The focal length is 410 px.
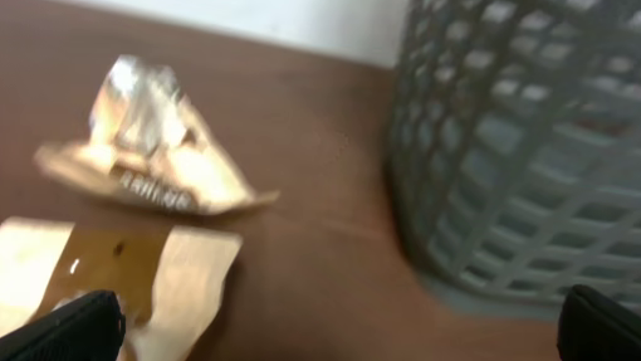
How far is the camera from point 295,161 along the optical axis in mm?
380

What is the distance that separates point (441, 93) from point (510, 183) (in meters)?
0.073

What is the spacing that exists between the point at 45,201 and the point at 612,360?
324mm

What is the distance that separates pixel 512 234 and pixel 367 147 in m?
0.221

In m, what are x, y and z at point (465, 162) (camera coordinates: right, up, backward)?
(0.076, 0.009, -0.215)

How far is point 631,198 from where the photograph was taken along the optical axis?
0.187 m

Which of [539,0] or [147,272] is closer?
[539,0]

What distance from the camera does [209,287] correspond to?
20.4 cm

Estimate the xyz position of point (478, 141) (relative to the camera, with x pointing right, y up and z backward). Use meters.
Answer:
(0.078, 0.019, -0.204)

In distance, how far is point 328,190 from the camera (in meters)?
0.358

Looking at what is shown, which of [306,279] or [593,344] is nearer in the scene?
[593,344]

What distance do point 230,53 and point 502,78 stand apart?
41.3 cm

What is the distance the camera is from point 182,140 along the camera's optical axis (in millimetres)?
350

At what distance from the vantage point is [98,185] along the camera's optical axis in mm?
255

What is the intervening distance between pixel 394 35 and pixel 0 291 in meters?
0.522

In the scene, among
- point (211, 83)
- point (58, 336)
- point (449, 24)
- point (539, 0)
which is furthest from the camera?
point (211, 83)

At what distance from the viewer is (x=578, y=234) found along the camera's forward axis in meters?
0.207

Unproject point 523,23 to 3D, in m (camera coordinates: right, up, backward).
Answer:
(0.084, 0.065, -0.167)

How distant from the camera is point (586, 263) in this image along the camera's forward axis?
0.738 feet

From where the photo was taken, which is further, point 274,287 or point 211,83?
point 211,83

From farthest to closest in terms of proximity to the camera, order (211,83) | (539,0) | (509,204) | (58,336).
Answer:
(211,83), (509,204), (539,0), (58,336)

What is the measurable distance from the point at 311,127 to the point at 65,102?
23.6 centimetres

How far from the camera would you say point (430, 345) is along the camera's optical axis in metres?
0.264
